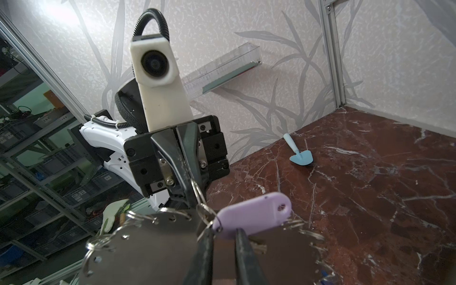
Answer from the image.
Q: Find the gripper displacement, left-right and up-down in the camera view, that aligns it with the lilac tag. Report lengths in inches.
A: right: 1.0 inches, up: 0.5 inches
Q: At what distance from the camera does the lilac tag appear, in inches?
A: 3.7 inches
